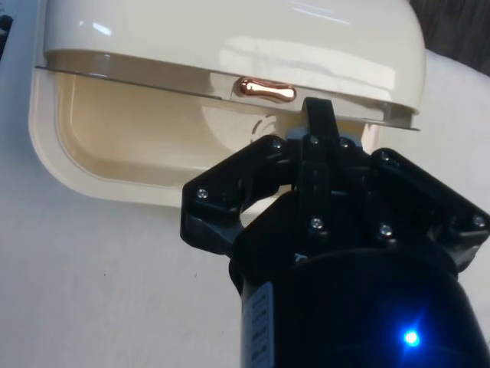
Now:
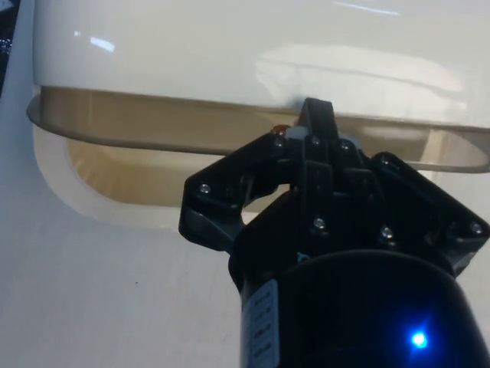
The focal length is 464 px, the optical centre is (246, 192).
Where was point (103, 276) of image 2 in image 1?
[74, 267]
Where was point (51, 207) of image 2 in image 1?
[30, 199]
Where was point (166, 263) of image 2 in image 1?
[135, 256]
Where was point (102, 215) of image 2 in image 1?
[86, 187]
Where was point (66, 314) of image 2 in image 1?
[35, 304]
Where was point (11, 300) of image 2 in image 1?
out of view
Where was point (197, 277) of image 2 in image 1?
[164, 271]
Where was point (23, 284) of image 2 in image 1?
out of view
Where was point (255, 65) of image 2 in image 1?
[225, 44]
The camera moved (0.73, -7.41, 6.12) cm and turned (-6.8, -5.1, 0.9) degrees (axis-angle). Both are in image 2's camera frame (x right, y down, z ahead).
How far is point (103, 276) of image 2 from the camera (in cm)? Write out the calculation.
Same point in image 1: (74, 267)
Lens distortion: small
Without the rotation = (74, 267) rotated by (6.8, 5.1, -0.9) degrees = (122, 212)
Disparity in y = 212 - 276 = -64 px
Pixels from centre = 212 - 192 = 20 px
Depth = (focal length * move down - pixels from centre * move ahead) / disparity = (464 * (-7.41) - 20 * 6.12) / (-64) = (-3438.24 - 122.4) / (-64) = -3560.64 / (-64) = 55.6 cm
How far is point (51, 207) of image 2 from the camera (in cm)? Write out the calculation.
Same point in image 1: (30, 199)
Lens distortion: small
Without the rotation = (30, 199) rotated by (6.8, 5.1, -0.9) degrees = (77, 147)
Disparity in y = 147 - 207 = -60 px
Pixels from centre = 147 - 192 = -45 px
Depth = (focal length * move down - pixels from centre * move ahead) / disparity = (464 * (-7.41) - (-45) * 6.12) / (-60) = (-3438.24 - (-275.4)) / (-60) = -3162.84 / (-60) = 52.7 cm
